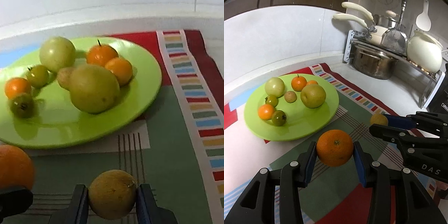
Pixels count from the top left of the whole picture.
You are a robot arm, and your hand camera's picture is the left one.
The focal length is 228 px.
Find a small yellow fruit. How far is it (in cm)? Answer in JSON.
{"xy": [113, 194], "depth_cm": 10.9}
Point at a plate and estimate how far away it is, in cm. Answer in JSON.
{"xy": [72, 134], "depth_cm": 20.2}
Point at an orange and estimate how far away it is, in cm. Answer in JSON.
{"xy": [4, 168], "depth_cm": 12.2}
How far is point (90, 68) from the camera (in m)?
0.209
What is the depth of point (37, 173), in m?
0.194
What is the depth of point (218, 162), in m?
0.183
